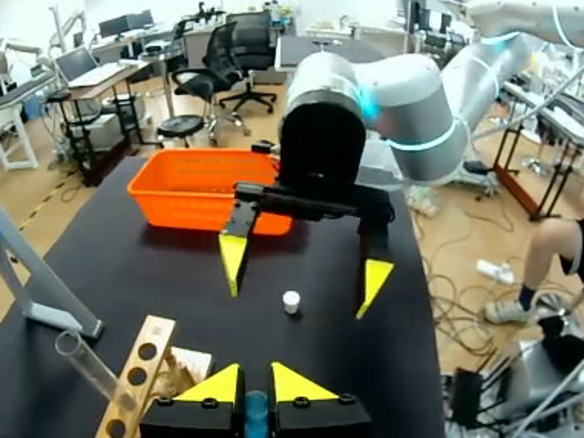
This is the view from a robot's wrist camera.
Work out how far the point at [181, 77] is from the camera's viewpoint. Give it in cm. 221.8
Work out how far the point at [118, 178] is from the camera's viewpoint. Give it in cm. 69.9
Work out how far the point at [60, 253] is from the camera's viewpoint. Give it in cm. 50.3
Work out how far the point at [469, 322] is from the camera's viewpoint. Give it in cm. 128.3
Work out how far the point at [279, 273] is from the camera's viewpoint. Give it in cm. 49.6
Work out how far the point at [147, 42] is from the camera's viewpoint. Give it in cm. 416.6
